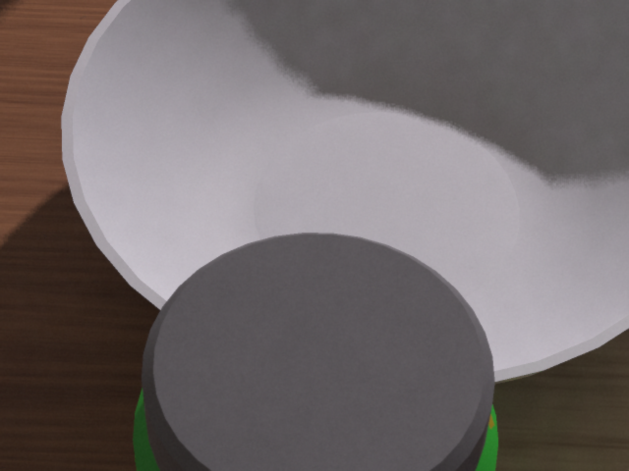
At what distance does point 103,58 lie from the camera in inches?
18.48

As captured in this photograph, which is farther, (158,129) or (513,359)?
(158,129)

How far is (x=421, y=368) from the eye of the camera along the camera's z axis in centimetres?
26.8

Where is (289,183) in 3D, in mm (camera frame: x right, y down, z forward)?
(-7, -16, 487)

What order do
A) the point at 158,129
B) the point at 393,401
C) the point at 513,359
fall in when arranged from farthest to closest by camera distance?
the point at 158,129
the point at 513,359
the point at 393,401

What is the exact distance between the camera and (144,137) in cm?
47.6

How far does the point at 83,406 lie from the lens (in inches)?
17.39

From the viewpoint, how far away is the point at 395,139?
1.639ft

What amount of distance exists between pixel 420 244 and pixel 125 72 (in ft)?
0.325

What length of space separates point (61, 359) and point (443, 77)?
0.494ft

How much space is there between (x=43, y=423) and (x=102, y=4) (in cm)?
16.5

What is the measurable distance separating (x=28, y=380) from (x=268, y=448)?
20.2 centimetres

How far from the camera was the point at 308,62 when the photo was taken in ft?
1.678

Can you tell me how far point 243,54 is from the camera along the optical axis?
0.504 m

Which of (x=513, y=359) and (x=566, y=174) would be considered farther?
(x=566, y=174)

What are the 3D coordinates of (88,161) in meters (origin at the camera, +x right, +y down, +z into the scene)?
(-0.061, -0.020, 0.448)

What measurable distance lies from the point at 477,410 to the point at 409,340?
17mm

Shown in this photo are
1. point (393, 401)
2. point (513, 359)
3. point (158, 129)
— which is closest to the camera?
point (393, 401)

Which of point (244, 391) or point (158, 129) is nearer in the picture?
point (244, 391)

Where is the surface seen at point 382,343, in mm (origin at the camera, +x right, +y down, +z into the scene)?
(11, 18, 271)

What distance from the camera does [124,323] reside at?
46.0 centimetres

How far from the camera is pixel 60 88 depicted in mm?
518

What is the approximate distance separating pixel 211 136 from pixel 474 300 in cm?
9.5
